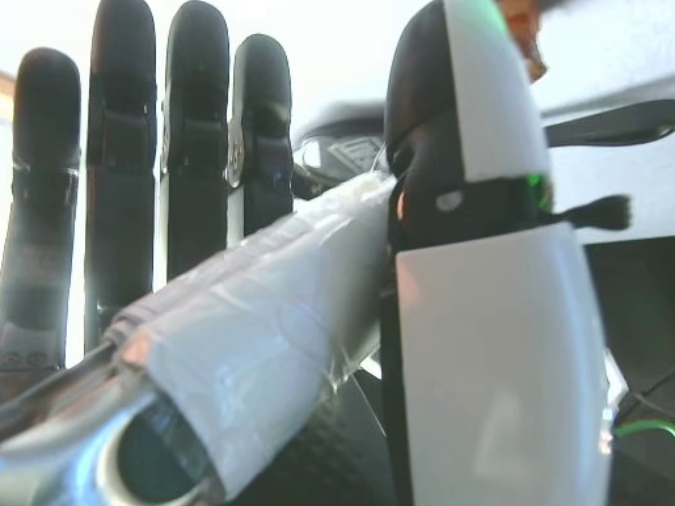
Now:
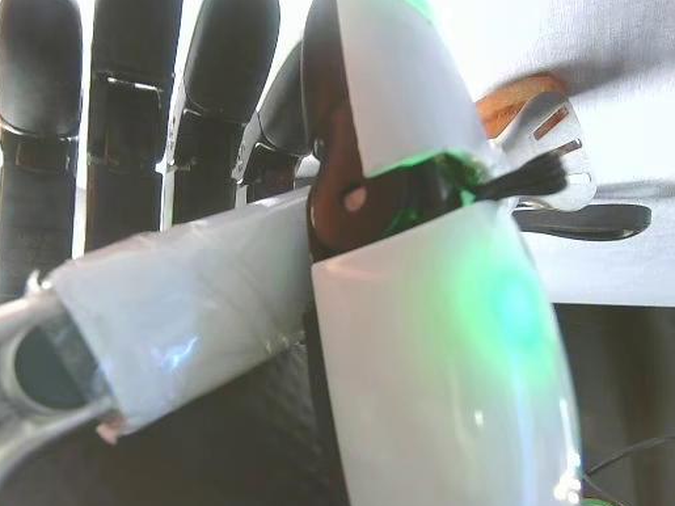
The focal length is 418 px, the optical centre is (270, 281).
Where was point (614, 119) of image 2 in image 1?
[632, 7]
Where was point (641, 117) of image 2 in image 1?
[660, 0]
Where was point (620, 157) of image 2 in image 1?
[645, 50]
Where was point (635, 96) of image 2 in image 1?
out of view
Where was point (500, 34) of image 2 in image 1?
out of view
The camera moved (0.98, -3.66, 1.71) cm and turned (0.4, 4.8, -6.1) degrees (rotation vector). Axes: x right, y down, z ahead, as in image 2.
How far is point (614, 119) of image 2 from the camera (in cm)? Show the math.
Match in image 1: (632, 7)
Lens distortion: too large to triangulate
Depth by eye: about 18.8 cm
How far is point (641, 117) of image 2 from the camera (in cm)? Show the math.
Match in image 1: (660, 0)
Lens distortion: too large to triangulate
Depth by eye: about 18.3 cm
